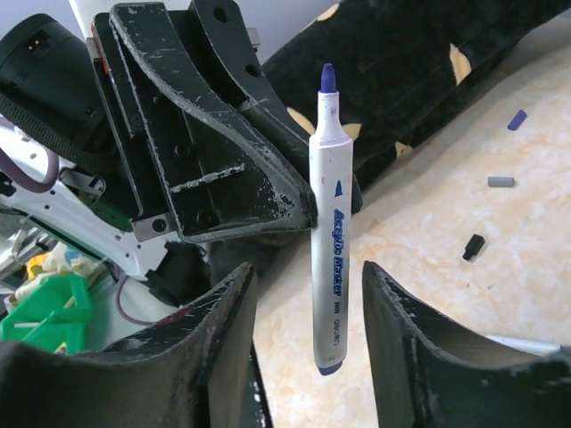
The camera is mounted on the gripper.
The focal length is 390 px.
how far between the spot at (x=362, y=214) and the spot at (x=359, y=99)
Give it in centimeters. 17.6 cm.
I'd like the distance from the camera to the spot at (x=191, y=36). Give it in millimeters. 171 mm.
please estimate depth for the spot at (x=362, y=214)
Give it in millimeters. 598 mm.
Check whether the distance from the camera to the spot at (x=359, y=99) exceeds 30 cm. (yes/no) Yes.
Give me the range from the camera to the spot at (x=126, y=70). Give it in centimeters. 16.1 cm.
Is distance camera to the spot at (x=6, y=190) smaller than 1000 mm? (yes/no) Yes.
